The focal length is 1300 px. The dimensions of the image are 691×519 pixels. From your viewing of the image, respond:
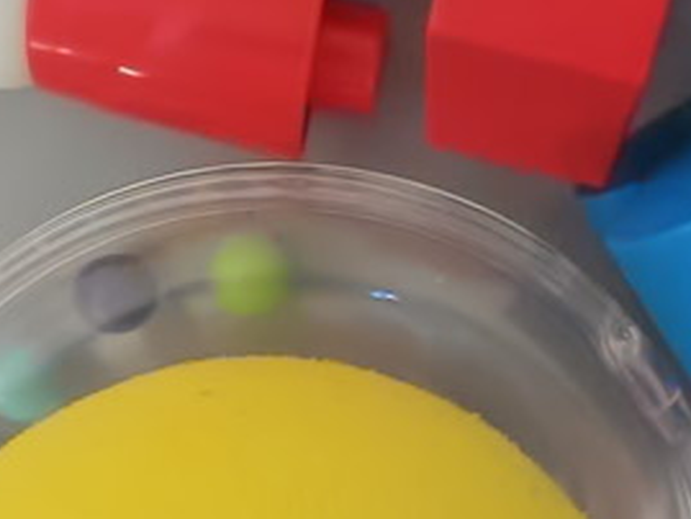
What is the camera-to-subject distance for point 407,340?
0.119 m

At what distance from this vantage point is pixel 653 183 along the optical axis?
4.23 inches

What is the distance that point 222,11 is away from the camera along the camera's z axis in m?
0.107

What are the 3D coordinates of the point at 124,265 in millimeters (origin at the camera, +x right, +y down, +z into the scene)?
(-21, 1, 123)

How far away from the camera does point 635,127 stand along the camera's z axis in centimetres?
12.4

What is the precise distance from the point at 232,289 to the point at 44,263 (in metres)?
0.020

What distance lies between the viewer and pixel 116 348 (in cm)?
12.0

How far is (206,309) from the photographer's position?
0.119 metres

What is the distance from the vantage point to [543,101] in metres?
0.099

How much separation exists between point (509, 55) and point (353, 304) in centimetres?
3.2

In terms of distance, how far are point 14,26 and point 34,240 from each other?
0.026 metres

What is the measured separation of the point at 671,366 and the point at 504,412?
0.018 metres

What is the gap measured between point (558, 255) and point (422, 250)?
14 millimetres

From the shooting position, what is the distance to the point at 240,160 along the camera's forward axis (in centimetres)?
12.5

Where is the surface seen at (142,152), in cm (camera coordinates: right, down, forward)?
(-1.9, -1.0, 12.7)

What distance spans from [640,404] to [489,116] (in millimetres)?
37

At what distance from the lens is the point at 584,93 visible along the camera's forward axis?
97 mm

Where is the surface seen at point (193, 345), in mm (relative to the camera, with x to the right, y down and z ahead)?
(-14, 8, 119)
